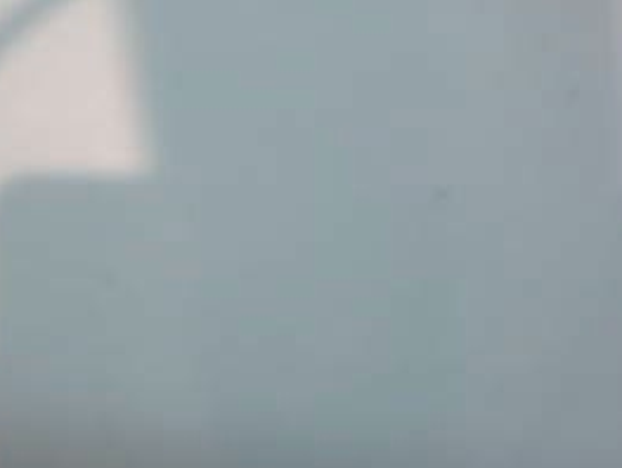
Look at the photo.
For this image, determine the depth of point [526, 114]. Looks like 0.159 m.
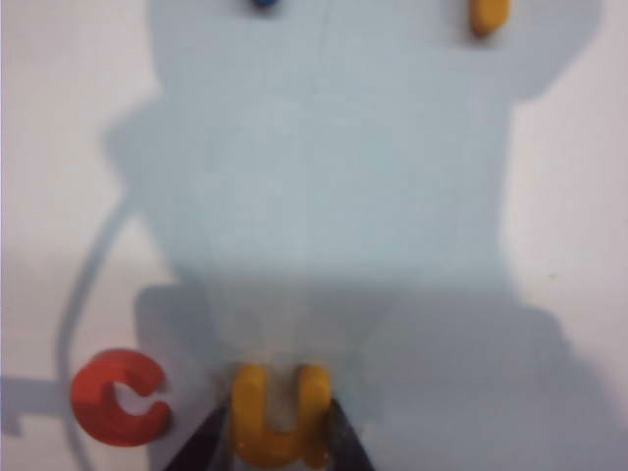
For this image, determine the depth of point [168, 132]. Looks like 0.093 m.
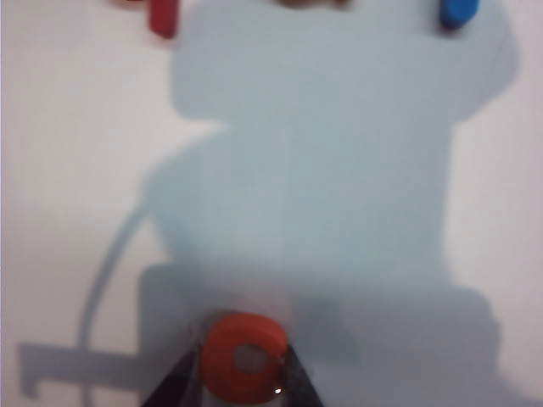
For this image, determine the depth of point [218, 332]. Looks like 0.095 m.
